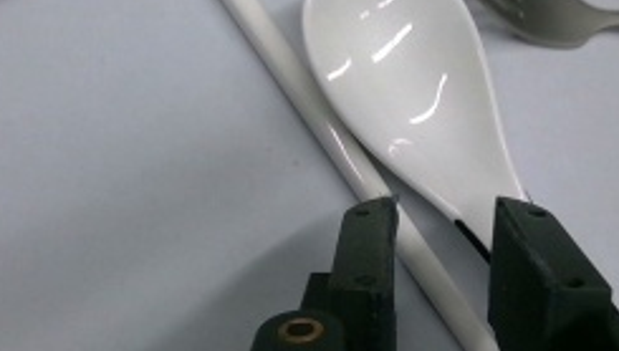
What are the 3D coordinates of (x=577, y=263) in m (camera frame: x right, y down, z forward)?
(0.037, 0.012, 0.071)

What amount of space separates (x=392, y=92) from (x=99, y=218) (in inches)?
2.61

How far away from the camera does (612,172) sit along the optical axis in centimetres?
13.3

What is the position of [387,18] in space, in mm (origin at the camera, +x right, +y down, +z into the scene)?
(17, -34, 119)

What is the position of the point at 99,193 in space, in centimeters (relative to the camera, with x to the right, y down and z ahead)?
(-4.3, 0.4, 12.4)

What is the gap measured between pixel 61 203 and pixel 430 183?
7.6cm

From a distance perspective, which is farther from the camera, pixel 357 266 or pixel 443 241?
pixel 443 241

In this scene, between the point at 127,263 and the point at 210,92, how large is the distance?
4.4 centimetres

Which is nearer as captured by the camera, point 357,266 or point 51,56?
point 357,266

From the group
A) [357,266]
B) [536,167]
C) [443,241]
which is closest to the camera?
[357,266]

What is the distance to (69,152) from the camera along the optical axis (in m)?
0.128

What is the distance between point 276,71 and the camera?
0.140 meters

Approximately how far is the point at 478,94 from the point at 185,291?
7.4 centimetres

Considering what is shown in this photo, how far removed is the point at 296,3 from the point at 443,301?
8.7 cm

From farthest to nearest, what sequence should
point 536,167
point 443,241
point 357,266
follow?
point 536,167, point 443,241, point 357,266

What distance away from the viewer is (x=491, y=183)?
0.350 feet

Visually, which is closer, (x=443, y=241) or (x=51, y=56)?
(x=443, y=241)

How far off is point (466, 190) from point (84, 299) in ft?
0.255

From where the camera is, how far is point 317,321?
0.068 m

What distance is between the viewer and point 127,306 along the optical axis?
4.47 inches

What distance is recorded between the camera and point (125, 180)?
0.411 feet

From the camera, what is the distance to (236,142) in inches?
5.16

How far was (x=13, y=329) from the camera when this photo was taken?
11.1 centimetres
